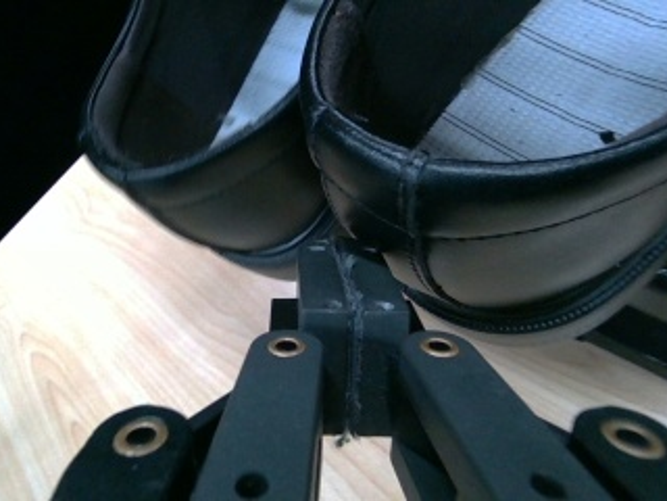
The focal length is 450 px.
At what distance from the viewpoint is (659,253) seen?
9.8cm

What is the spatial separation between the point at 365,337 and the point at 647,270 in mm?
64

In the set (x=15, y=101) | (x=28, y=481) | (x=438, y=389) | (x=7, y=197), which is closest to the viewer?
(x=438, y=389)

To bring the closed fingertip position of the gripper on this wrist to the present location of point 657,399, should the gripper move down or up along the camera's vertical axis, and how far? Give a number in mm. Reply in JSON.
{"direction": "down", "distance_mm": 59}

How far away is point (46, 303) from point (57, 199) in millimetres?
134

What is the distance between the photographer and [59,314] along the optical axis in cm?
36.9

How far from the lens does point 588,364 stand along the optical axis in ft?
0.74

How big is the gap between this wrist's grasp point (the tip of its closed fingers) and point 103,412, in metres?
0.27

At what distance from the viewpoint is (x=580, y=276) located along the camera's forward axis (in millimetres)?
97

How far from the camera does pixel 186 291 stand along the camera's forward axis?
0.33m

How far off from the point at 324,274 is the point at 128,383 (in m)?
0.27

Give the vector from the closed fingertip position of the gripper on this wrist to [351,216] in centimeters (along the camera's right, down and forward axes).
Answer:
(0.4, -1.4, -1.3)

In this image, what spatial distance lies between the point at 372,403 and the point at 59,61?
1.07 m

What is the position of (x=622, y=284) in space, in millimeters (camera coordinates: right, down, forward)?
(62, 7, 102)

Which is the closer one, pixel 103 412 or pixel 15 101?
pixel 103 412

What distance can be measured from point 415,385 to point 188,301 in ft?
0.94

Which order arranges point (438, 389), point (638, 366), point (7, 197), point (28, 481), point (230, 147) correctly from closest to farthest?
point (438, 389) < point (230, 147) < point (638, 366) < point (28, 481) < point (7, 197)

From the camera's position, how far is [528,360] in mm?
235

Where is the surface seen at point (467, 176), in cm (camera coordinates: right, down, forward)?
(2.1, -1.2, 7.3)

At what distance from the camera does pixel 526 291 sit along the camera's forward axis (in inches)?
3.98

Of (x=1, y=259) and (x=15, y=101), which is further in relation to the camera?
(x=15, y=101)

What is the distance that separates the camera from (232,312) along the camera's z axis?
1.017 feet

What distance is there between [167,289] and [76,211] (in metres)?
0.17

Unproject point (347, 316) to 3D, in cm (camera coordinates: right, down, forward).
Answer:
(0.2, 1.2, 8.1)

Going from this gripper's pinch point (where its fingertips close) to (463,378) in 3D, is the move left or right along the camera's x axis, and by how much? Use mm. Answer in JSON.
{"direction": "right", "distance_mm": 18}

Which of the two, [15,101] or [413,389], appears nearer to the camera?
[413,389]

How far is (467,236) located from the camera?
0.08 metres
